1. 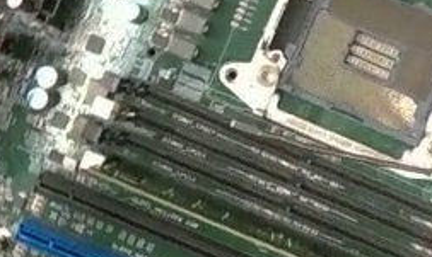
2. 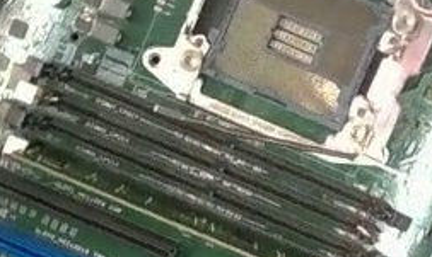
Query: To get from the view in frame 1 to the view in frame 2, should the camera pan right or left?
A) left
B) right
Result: B) right
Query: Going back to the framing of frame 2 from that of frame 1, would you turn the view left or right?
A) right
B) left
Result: A) right
